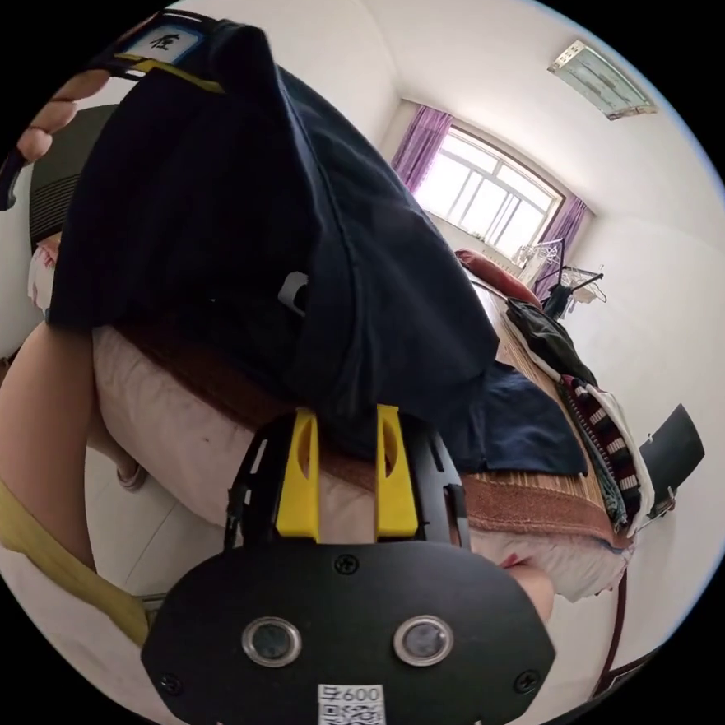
### Is the spot at pixel (164, 371) or is the spot at pixel (492, 388) the farther one from the camera?
the spot at pixel (492, 388)

### What distance is there between the spot at pixel (181, 366) and the spot at pixel (491, 518) (millimeters)?
483 mm

### Depth of the spot at pixel (446, 234) from the viewer (millimeters)?
4374 mm

### I need to know if the spot at pixel (327, 505) is closer than 500 mm to the camera.
yes

### Report the depth value at the spot at pixel (507, 459). (in millimeters)
325 mm

